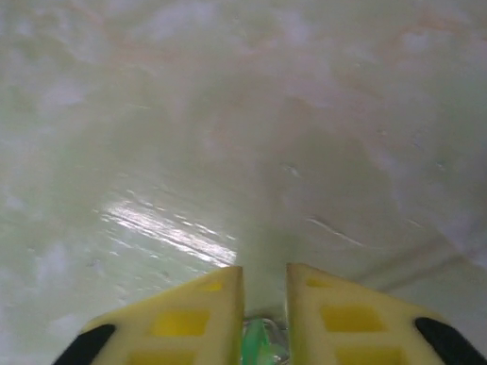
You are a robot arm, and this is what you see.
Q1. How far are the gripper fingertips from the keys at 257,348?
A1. roughly 2.6 cm

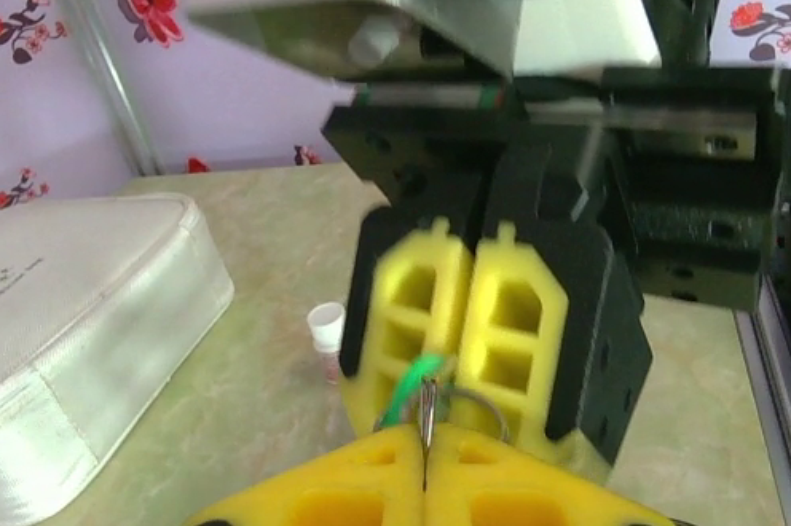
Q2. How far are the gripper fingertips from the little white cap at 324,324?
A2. roughly 31.4 cm

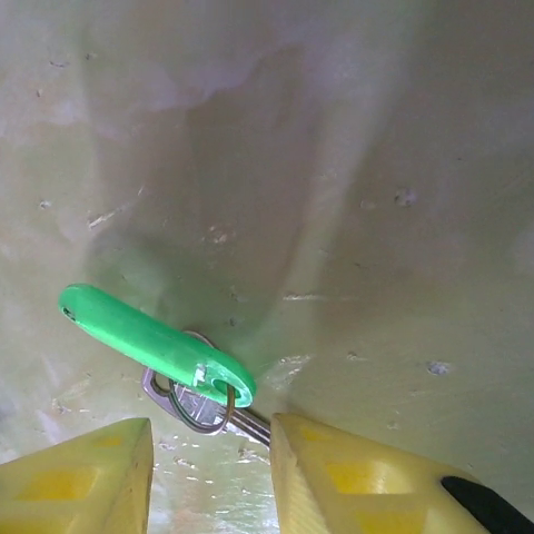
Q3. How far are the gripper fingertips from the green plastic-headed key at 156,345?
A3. roughly 2.4 cm

